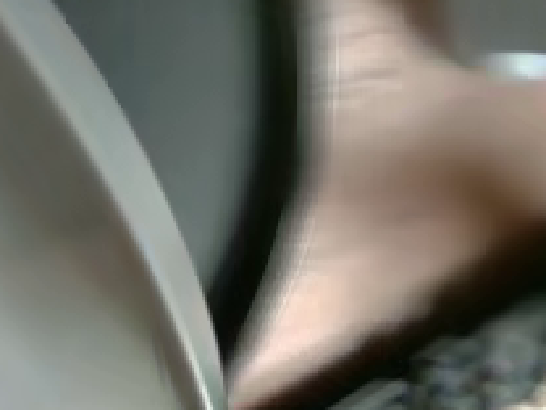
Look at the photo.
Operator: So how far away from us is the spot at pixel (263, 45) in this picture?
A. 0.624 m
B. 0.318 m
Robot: B.
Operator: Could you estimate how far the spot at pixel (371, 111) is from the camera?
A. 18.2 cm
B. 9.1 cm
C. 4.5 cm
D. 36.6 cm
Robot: D.
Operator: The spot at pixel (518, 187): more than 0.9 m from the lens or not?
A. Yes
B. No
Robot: B.
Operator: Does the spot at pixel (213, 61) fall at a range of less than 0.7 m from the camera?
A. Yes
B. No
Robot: A.
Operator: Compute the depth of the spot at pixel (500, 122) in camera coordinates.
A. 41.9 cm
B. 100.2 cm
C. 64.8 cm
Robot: A.
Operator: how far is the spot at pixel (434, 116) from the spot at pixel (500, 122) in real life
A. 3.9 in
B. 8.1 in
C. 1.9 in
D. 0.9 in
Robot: C.
